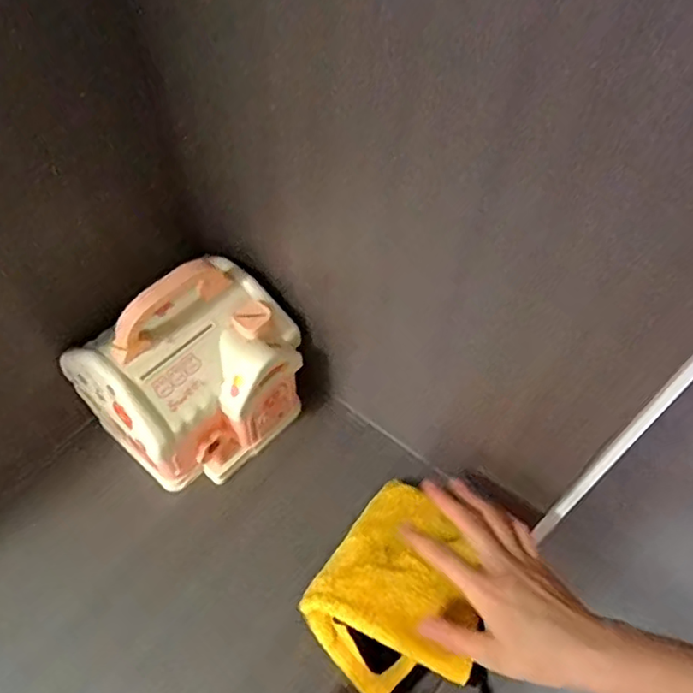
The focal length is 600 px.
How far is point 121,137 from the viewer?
55.2 centimetres

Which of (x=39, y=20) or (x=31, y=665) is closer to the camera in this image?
(x=39, y=20)

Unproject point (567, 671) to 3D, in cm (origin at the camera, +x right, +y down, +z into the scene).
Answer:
(15.0, 22.0, 40.4)

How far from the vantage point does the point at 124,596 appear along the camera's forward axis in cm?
64.0

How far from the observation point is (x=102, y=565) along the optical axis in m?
0.642

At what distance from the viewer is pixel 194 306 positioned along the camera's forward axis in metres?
0.548

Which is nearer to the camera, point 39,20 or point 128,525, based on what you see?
point 39,20

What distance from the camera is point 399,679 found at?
1.602 ft

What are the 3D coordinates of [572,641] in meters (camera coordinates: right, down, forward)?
(0.156, 0.203, 0.410)

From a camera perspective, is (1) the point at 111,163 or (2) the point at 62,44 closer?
(2) the point at 62,44

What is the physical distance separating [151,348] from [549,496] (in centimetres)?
37.2

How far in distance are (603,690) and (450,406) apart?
0.237m

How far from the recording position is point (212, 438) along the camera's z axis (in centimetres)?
57.0

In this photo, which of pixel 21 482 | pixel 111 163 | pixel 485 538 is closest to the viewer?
pixel 485 538

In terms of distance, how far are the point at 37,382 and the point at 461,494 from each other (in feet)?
1.474

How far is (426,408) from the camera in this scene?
562 mm

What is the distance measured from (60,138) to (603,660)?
0.609 meters

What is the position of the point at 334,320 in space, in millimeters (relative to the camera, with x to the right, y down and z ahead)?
(-11, -25, 561)

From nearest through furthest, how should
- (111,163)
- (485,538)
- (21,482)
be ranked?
(485,538) < (111,163) < (21,482)

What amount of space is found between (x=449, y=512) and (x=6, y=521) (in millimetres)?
451

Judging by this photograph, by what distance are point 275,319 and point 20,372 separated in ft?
0.912

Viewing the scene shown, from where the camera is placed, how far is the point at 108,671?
1.978 ft

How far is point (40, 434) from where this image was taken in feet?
2.088
